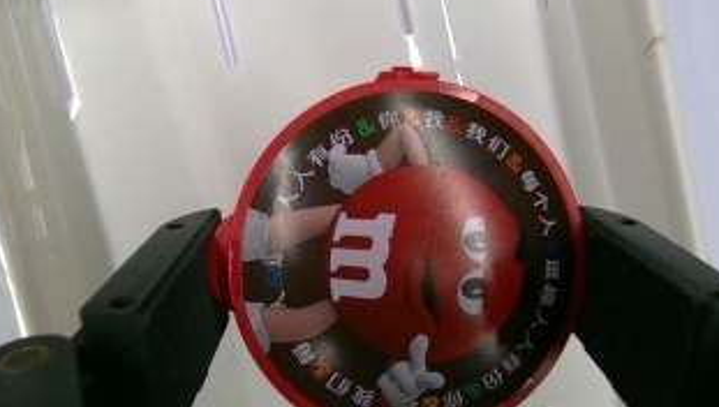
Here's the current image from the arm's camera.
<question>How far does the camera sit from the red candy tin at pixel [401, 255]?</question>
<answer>8.4cm</answer>
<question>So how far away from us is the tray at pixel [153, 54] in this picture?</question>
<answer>16.7cm</answer>
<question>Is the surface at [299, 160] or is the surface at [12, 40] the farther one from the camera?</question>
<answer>the surface at [12, 40]</answer>
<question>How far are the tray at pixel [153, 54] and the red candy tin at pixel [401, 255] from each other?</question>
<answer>12.7cm</answer>
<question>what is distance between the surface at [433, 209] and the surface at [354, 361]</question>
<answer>2.9cm</answer>
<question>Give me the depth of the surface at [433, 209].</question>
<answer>8.4cm</answer>
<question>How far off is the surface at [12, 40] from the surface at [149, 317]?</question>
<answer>13.9cm</answer>
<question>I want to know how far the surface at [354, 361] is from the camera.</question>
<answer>8.4cm</answer>
